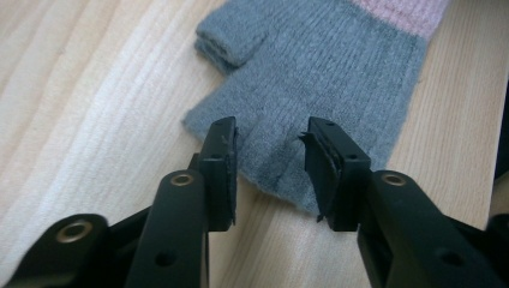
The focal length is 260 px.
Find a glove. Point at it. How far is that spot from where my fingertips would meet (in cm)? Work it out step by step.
Where the fingertips would meet: pixel (266, 132), depth ≈ 10.8 cm
Glove: pixel (324, 72), depth ≈ 13.7 cm
Forward = object depth - fingertip depth = 13.7 - 10.8 = 2.9 cm
Right of the fingertips ≈ 3.2 cm
Down from the fingertips ≈ -3.3 cm
Straight-line distance = √(forward² + right² + down²) = √(2.9² + 3.2² + (-3.3)²) = 5.4 cm
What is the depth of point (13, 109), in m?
0.119
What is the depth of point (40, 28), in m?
0.131
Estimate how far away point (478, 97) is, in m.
0.156
